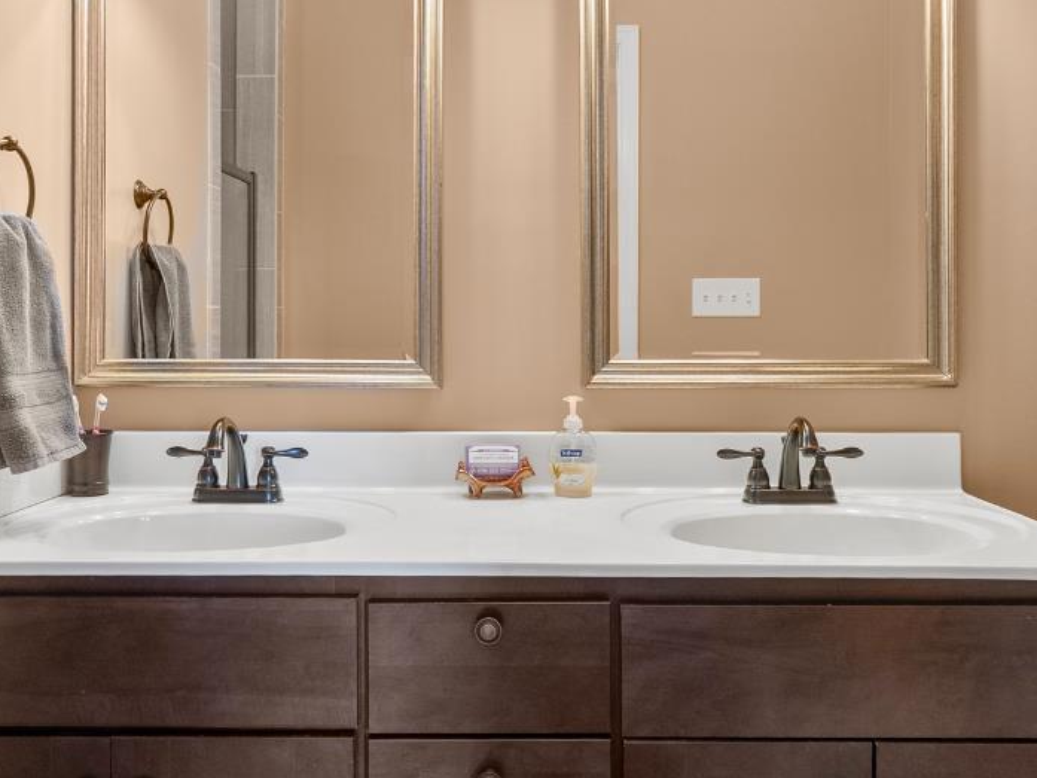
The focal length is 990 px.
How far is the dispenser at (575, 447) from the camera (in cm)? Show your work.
Endpoints: (573, 395), (573, 498)
Actual span ≈ 17.5 cm
Apparent span = 498 - 395 = 103 px
Depth = focal length * actual span / apparent span = 990 * 17.5 / 103 = 168.2 cm
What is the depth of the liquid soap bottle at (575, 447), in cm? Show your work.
Endpoints: (573, 395), (572, 498)
Actual span ≈ 17.5 cm
Apparent span = sqrt((573 - 572)^2 + (498 - 395)^2) = 103 px
Depth = focal length * actual span / apparent span = 990 * 17.5 / 103 = 168.2 cm
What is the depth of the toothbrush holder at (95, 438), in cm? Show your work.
Endpoints: (96, 394), (88, 497)
Actual span ≈ 18.0 cm
Apparent span = sqrt((96 - 88)^2 + (497 - 394)^2) = 103 px
Depth = focal length * actual span / apparent span = 990 * 18.0 / 103 = 173.0 cm
